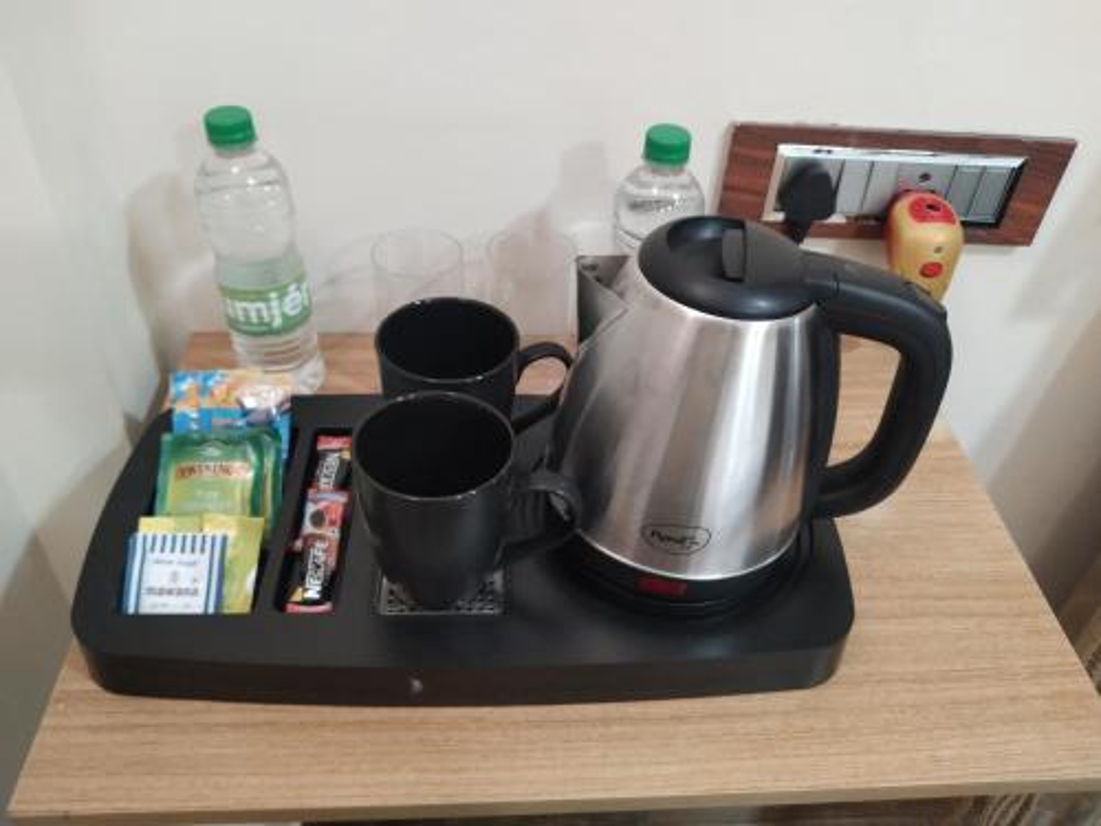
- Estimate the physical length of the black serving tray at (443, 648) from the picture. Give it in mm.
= 389
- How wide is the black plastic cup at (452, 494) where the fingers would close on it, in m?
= 0.109
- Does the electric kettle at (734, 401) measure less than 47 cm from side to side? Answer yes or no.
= Yes.
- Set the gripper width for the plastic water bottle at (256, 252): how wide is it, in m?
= 0.051
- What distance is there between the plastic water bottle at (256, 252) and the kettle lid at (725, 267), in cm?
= 37.2
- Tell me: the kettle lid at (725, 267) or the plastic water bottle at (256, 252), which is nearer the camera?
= kettle lid
